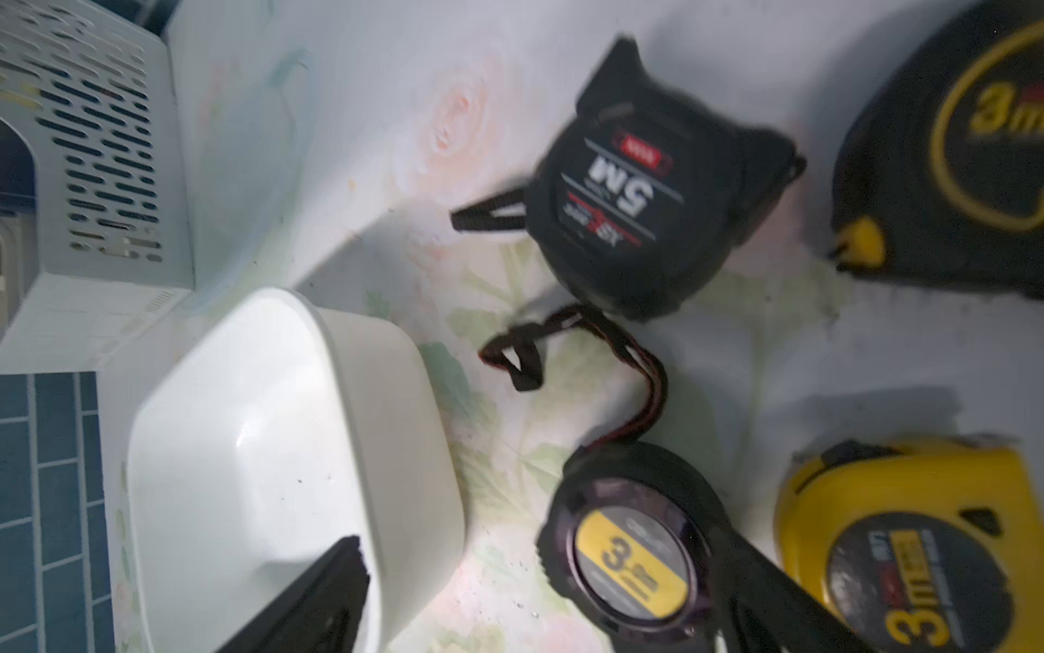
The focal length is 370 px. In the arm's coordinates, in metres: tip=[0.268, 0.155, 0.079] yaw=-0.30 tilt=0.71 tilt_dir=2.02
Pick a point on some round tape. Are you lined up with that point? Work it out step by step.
Round tape: pixel (630, 559)
Spot straight below the gripper: (567, 514)
Offset right in the image ≈ 0.018 m
Offset up in the image ≈ -0.009 m
Image right, in the arm's axes = (cos(yaw), sin(yaw)) = (cos(-0.30), sin(-0.30)) = (0.955, -0.296)
Image up, in the arm's axes = (-sin(yaw), cos(yaw)) = (0.296, 0.955)
Move = offset right · image right + offset up · image up = 0.018 · (0.955, -0.296) + (-0.009) · (0.296, 0.955) = (0.015, -0.014) m
Goal = tip + move = (0.268, 0.155) + (0.015, -0.014) = (0.283, 0.141) m
Length of the move = √(0.015² + (-0.014)²) = 0.021 m
Lined up (within 0.02 m)? 0.021 ≥ 0.02, so no
